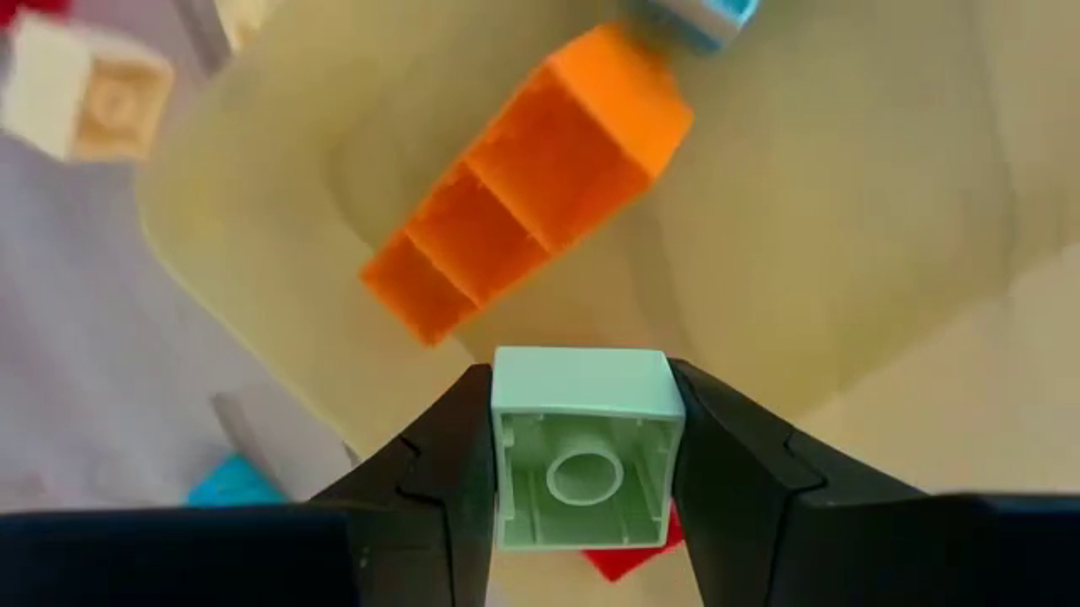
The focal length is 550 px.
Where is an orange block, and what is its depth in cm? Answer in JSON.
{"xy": [571, 152], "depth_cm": 11.9}
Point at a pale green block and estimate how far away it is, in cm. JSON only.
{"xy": [586, 402], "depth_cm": 8.7}
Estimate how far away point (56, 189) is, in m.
0.19
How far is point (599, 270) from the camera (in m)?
0.18
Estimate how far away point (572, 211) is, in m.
0.12
